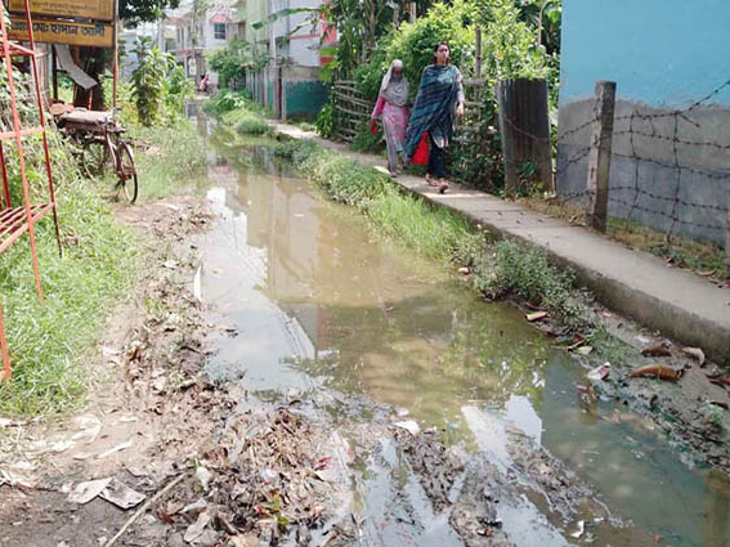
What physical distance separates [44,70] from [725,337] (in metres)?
9.86

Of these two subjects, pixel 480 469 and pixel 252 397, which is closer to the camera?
pixel 480 469

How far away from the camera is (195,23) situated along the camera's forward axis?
59.6 m

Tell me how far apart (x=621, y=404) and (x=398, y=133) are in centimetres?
768

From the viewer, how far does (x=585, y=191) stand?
8.41 metres

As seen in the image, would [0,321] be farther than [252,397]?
No

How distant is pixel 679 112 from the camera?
635cm

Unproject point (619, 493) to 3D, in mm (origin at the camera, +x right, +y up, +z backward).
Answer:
(1103, -953, -3261)

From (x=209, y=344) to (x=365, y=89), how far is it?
1086 centimetres

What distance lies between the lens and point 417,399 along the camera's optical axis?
4.25 metres

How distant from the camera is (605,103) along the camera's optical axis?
6.66 meters

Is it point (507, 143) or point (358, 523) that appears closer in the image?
point (358, 523)

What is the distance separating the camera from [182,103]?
79.0ft

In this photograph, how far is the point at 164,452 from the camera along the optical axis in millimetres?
3409

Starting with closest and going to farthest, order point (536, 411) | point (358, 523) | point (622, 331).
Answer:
point (358, 523) → point (536, 411) → point (622, 331)

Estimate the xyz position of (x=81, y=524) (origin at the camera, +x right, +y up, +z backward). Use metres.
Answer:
(-1.05, -0.93, -2.83)

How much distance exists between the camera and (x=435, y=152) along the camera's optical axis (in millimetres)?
9987

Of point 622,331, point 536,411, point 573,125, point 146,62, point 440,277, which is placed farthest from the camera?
point 146,62

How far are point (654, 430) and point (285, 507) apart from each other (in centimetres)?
198

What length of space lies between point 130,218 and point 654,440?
6386 millimetres

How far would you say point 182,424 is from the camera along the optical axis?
378 cm

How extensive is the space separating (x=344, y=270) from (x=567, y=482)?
4.04m

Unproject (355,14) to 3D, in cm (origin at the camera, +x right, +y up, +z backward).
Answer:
(-20, 586, -1716)
